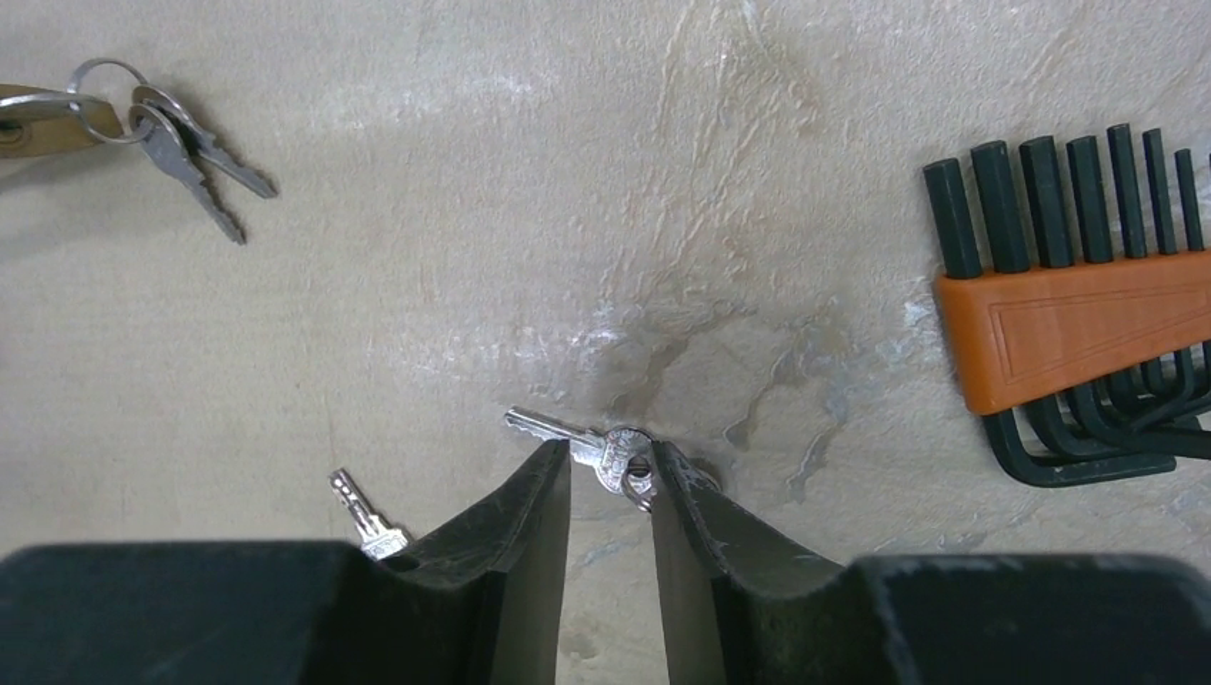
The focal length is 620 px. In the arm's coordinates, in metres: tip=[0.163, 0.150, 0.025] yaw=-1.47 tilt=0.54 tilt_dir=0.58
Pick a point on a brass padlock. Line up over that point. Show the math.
Brass padlock: at (39, 122)
Spot straight below the gripper: (628, 427)
Error right in the picture ≈ -0.138 m
Error up in the picture ≈ 0.077 m
Picture right, in the arm's axes = (cos(yaw), sin(yaw)) = (cos(-1.47), sin(-1.47)) = (0.101, -0.995)
Picture up, in the arm's axes = (-sin(yaw), cos(yaw)) = (0.995, 0.101)
Move = error right × picture right + error up × picture up = -0.138 × (0.101, -0.995) + 0.077 × (0.995, 0.101) = (0.063, 0.145) m
Goal = tip + move = (0.163, 0.150) + (0.063, 0.145) = (0.226, 0.295) m
Length of the move = √(0.063² + 0.145²) = 0.158 m
Lined up before moving (within 0.02 m)? 0.158 ≥ 0.02, so no
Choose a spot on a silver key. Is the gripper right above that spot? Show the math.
Silver key: at (149, 96)
Spot straight below the gripper: (628, 427)
Error right in the picture ≈ -0.122 m
Error up in the picture ≈ 0.084 m
Picture right, in the arm's axes = (cos(yaw), sin(yaw)) = (cos(-1.47), sin(-1.47)) = (0.101, -0.995)
Picture up, in the arm's axes = (-sin(yaw), cos(yaw)) = (0.995, 0.101)
Move = error right × picture right + error up × picture up = -0.122 × (0.101, -0.995) + 0.084 × (0.995, 0.101) = (0.071, 0.130) m
Goal = tip + move = (0.163, 0.150) + (0.071, 0.130) = (0.234, 0.280) m
Length of the move = √(0.071² + 0.130²) = 0.148 m
Lined up (within 0.02 m)? 0.148 ≥ 0.02, so no
